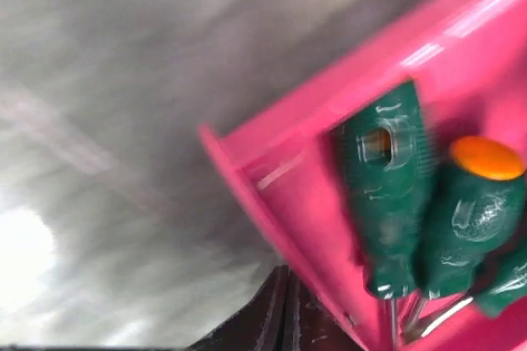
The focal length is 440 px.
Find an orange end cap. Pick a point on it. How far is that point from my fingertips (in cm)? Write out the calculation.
Where the fingertips would meet: pixel (291, 279), depth ≈ 14.9 cm
Orange end cap: pixel (487, 158), depth ≈ 12.6 cm
Forward = object depth - fingertip depth = 12.6 - 14.9 = -2.3 cm
Right of the fingertips ≈ 5.8 cm
Down from the fingertips ≈ -3.8 cm
Distance = sqrt(forward^2 + right^2 + down^2) = sqrt((-2.3)^2 + 5.8^2 + (-3.8)^2) = 7.3 cm
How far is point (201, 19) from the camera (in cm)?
10.6
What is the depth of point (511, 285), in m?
0.173
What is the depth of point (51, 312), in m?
0.128
